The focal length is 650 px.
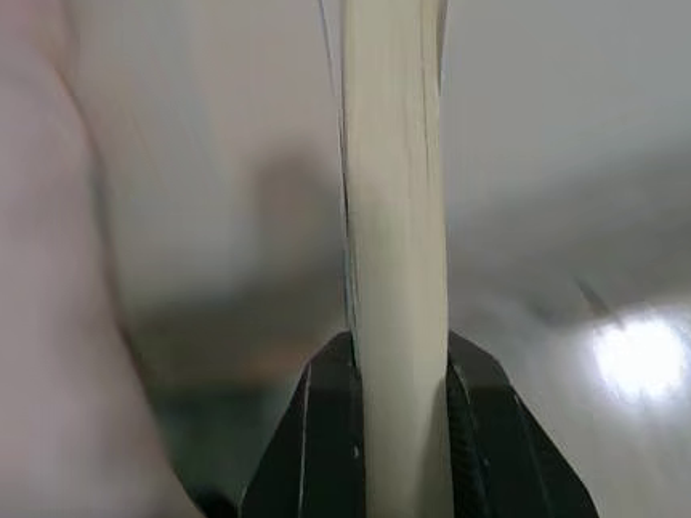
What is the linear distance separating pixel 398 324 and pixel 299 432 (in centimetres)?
2.2

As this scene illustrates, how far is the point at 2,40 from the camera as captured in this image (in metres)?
0.276

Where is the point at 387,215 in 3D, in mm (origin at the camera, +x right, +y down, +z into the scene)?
(6, -6, 98)

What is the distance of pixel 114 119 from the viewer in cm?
31.5

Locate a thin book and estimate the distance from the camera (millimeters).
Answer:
(393, 180), 100 millimeters

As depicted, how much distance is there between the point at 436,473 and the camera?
8.1cm

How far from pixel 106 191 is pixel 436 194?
0.244 meters

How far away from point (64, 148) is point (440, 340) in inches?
9.29

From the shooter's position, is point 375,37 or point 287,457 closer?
point 287,457

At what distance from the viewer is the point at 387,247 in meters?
0.095

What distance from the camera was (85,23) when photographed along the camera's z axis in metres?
0.313

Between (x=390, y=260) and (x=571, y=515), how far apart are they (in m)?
0.041

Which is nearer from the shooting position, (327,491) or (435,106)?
(327,491)

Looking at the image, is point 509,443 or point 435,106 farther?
point 435,106

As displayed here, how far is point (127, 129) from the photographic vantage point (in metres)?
0.314

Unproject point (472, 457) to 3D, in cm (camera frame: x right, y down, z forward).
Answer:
(1.4, 2.3, 7.4)

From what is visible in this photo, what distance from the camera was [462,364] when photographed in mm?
88

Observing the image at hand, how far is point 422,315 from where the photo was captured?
90 millimetres
